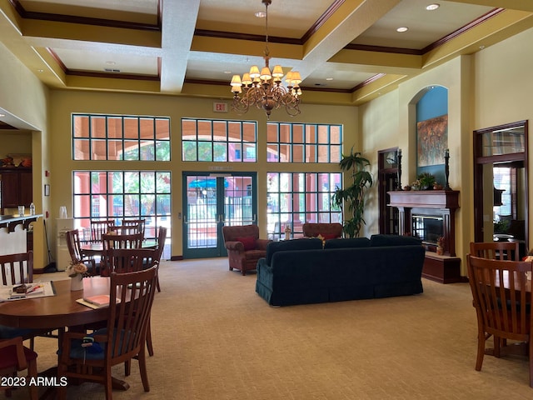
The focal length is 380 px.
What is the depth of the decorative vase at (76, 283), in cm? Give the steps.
Edges: (76, 274), (76, 291)
Actual span ≈ 14.8 cm
Apparent span = 291 − 274 = 17 px
Depth = focal length × actual span ÷ apparent span = 380 × 14.8 ÷ 17 = 330.8 cm
